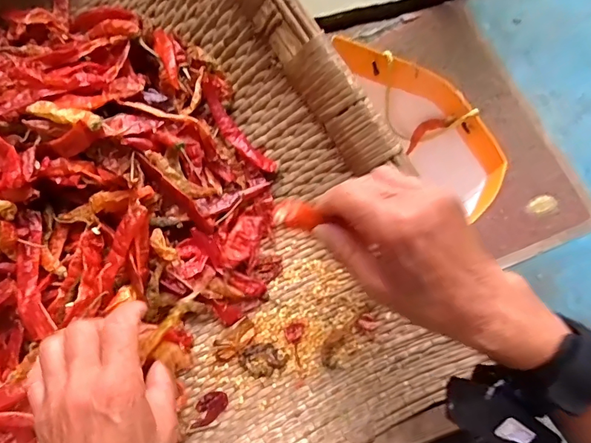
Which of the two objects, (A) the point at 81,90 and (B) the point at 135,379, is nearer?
(B) the point at 135,379

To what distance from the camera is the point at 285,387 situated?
358 mm

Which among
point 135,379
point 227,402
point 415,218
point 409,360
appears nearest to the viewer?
point 135,379

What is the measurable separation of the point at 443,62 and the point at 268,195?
82.1cm

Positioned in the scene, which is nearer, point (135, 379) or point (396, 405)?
point (135, 379)

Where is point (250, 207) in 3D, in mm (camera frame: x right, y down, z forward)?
(-44, -12, 398)

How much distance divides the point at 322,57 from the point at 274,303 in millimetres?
212

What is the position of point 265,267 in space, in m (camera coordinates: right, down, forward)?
(-0.030, 0.042, 0.389)

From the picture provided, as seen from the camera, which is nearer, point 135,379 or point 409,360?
point 135,379

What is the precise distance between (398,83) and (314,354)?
38.5 cm

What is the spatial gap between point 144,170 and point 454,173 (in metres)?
0.447

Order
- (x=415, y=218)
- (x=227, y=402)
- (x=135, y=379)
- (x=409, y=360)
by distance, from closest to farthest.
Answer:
(x=135, y=379)
(x=415, y=218)
(x=227, y=402)
(x=409, y=360)

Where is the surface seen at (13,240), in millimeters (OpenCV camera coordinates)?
(-231, 15, 319)

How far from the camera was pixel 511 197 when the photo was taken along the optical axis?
0.931m

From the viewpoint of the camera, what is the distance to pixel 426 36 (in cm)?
108.8

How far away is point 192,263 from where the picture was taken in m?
0.357

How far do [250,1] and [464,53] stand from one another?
2.584ft

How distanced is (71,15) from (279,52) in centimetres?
24.2

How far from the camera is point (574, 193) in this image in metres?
0.953

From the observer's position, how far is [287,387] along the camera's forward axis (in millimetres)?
358

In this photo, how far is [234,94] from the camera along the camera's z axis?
422 mm

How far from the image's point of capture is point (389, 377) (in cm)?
37.5

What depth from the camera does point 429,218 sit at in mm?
263
